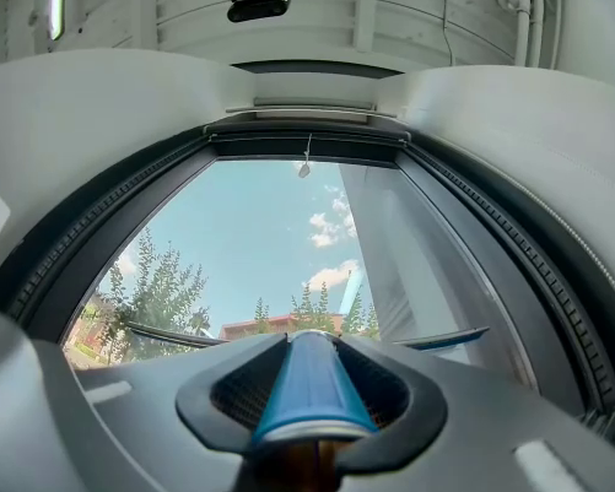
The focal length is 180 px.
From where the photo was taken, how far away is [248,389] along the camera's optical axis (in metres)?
0.070

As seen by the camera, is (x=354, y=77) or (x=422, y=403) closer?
(x=422, y=403)

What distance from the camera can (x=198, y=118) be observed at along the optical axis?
0.503 m

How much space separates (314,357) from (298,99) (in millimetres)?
1313

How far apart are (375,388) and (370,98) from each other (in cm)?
138.8

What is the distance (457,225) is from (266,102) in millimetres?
1223

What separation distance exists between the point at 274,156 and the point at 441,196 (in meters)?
0.514

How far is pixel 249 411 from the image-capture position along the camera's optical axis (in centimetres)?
7.0

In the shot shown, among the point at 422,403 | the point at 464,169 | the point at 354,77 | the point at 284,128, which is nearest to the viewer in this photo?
the point at 422,403

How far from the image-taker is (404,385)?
0.176 feet

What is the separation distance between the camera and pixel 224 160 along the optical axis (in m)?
0.596

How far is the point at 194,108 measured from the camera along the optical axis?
18.50 inches

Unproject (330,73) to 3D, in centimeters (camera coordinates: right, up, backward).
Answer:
(13.5, 107.6, -89.4)

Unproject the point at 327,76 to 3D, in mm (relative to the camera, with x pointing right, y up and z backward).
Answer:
(111, 1042, -898)

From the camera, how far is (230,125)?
521 mm

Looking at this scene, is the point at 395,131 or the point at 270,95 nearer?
the point at 395,131

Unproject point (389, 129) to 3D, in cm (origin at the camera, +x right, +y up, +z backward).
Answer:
(27.7, 39.8, -53.5)

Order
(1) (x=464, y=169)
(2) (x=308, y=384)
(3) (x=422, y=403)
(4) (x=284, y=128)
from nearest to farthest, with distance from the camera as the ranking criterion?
(3) (x=422, y=403), (2) (x=308, y=384), (1) (x=464, y=169), (4) (x=284, y=128)

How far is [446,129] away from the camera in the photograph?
1.300ft

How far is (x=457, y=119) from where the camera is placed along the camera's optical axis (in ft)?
1.130

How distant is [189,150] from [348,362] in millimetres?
605

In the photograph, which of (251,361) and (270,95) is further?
(270,95)
